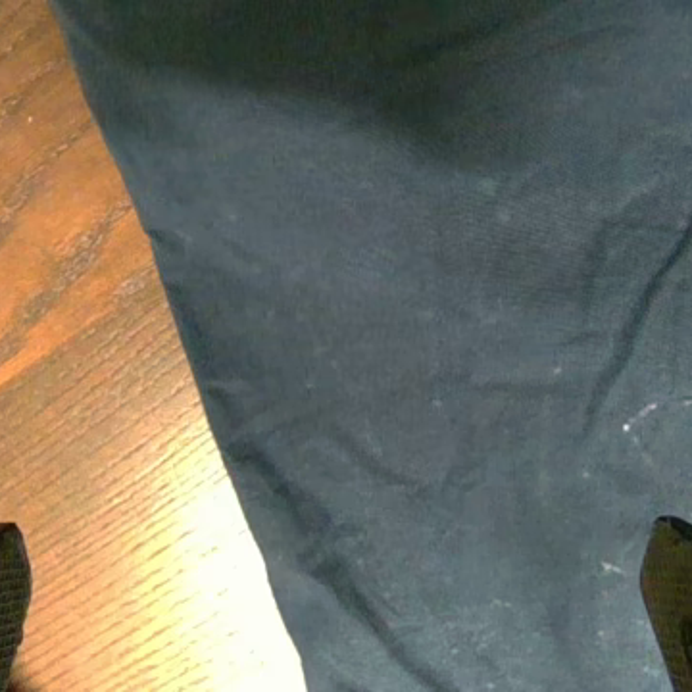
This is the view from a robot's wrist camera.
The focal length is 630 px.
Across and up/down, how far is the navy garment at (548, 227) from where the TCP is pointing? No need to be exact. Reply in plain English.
To line the gripper up with the navy garment, it should move 6 cm right and 3 cm up.
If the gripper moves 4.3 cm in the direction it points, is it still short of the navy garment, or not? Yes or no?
yes
